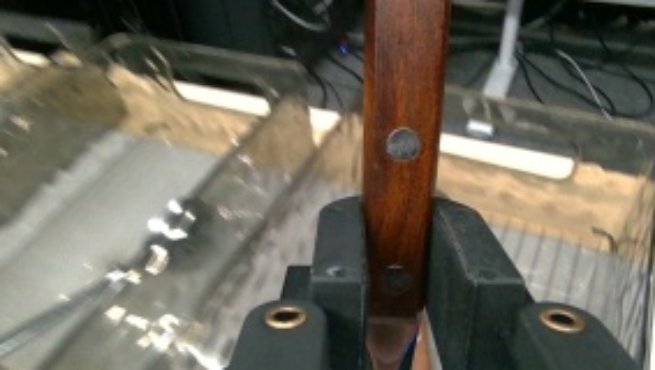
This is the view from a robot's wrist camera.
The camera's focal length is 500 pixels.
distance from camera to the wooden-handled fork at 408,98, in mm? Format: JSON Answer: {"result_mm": 82}
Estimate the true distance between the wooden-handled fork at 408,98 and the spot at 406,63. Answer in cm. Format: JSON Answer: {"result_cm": 0.5}
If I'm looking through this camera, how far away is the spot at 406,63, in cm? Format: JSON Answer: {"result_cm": 8.0}
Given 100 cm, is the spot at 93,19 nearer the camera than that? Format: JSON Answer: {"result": false}
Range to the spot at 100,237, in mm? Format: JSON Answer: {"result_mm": 324}
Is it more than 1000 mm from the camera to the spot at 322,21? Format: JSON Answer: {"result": true}
